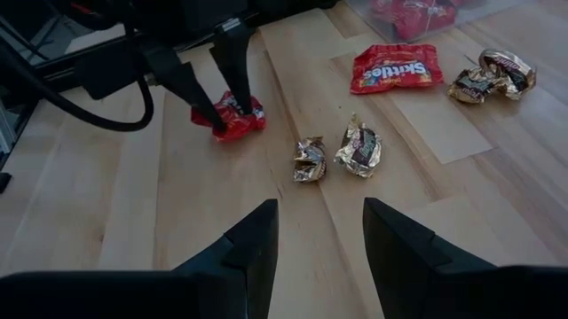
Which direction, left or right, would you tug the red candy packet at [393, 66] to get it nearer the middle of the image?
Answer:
Left.
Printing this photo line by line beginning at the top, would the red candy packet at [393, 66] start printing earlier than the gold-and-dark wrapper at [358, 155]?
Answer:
Yes.
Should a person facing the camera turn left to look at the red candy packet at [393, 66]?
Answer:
Yes.
